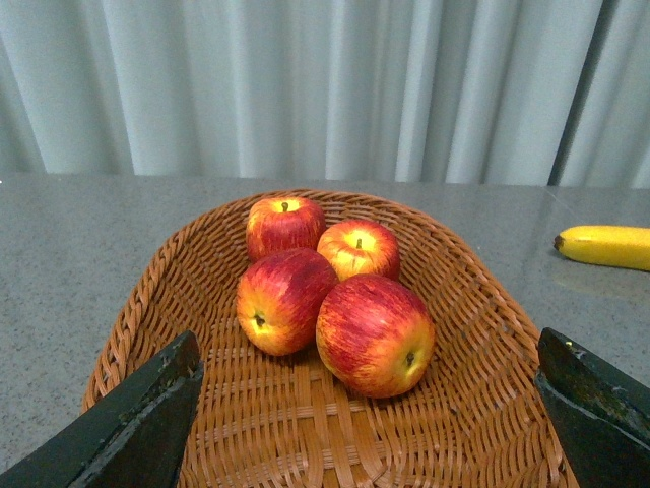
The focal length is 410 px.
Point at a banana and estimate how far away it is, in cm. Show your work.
Position in the image: (620, 246)
Edges: (601, 265), (604, 226)
Span in pixels = sqrt((604 - 601)^2 + (265 - 226)^2) = 39 px
Real span: about 4.0 cm
Depth = focal length * real span / span in pixels = 410 * 4.0 / 39 = 42.1 cm
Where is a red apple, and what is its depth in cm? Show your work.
Position in the image: (289, 223)
Edges: (245, 233), (324, 217)
Span in pixels = sqrt((324 - 245)^2 + (233 - 217)^2) = 81 px
Real span: about 6.6 cm
Depth = focal length * real span / span in pixels = 410 * 6.6 / 81 = 33.4 cm
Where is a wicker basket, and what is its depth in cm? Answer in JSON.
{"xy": [278, 424], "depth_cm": 24.2}
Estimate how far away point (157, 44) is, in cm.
54.9
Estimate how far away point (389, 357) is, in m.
0.225
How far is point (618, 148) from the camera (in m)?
0.623
